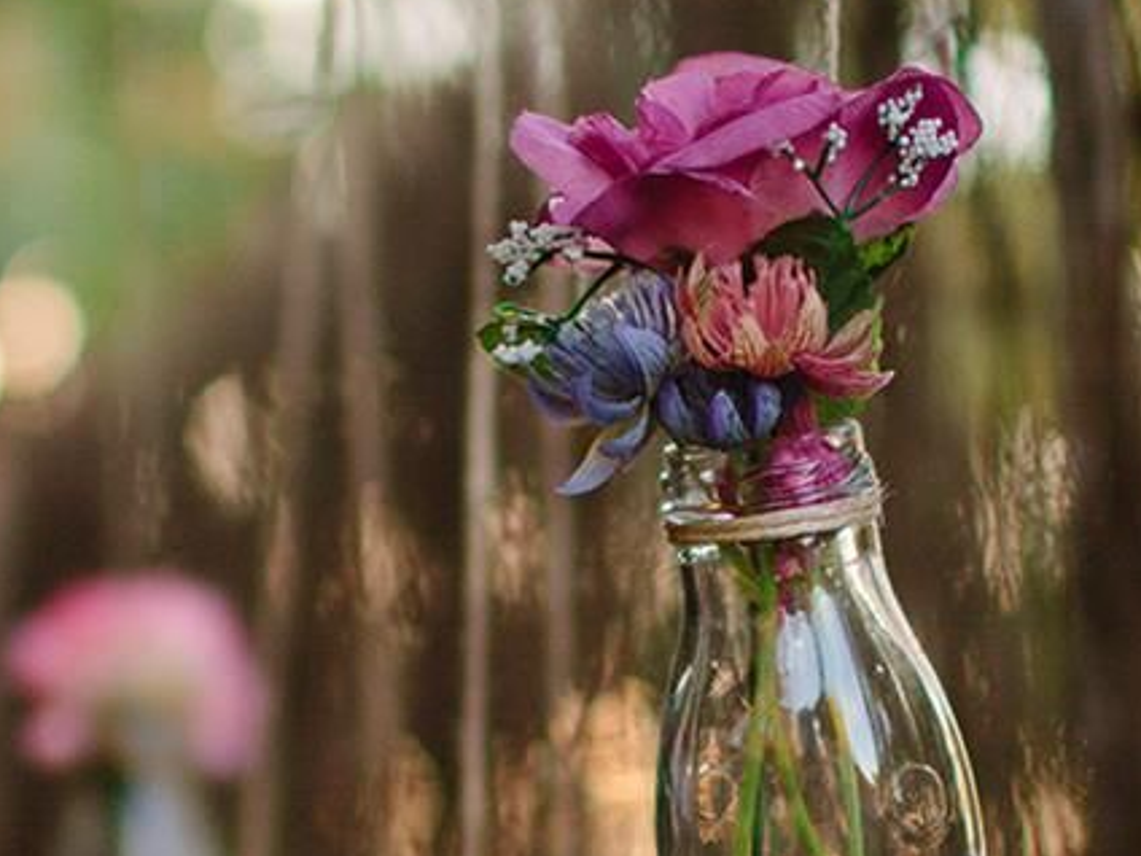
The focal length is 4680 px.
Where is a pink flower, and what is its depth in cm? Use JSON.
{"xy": [687, 160], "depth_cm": 81.3}
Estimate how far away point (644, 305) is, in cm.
83.3
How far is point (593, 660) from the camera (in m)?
1.310
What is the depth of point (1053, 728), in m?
1.027
